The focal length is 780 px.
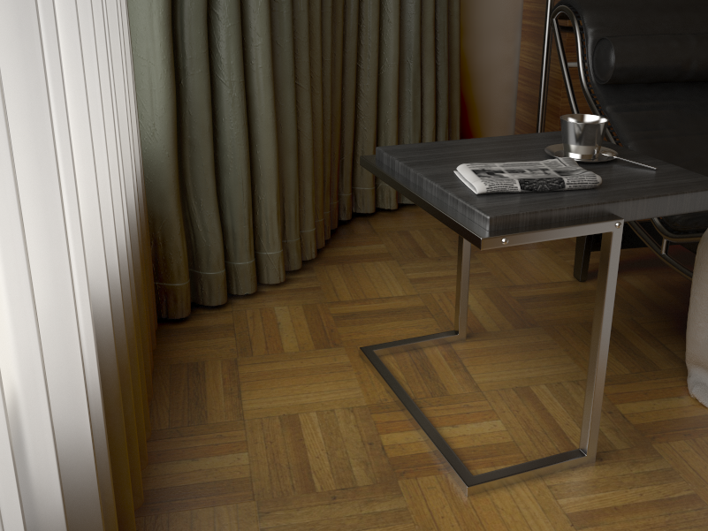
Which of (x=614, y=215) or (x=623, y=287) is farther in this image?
(x=623, y=287)

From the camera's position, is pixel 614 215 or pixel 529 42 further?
pixel 529 42

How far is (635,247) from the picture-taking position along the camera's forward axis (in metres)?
2.30

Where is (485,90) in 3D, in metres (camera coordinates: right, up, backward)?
(0.56, 0.75, -3.27)

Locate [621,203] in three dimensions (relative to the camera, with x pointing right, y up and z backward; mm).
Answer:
(465, 107, -1338)

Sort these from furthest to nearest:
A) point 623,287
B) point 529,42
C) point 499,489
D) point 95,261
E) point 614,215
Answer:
1. point 529,42
2. point 623,287
3. point 499,489
4. point 614,215
5. point 95,261

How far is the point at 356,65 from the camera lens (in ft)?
8.37

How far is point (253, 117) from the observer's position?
2.06 metres

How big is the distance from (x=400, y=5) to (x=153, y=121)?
1174 mm

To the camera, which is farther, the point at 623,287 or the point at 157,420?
the point at 623,287

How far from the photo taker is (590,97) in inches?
85.9

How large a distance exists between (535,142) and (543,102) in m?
0.94

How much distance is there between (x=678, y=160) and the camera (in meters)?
2.01

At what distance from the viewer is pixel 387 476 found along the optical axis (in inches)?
58.0

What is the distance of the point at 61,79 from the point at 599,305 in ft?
3.25

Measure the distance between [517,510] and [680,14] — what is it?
62.8 inches

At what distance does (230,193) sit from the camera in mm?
2064

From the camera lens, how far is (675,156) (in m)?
2.01

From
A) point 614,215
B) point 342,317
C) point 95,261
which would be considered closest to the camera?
point 95,261

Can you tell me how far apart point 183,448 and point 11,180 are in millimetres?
1069

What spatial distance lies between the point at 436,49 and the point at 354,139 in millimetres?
484

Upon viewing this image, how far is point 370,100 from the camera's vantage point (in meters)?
2.65

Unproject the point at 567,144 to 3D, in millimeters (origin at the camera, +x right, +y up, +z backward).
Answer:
(439, 249, -1584)
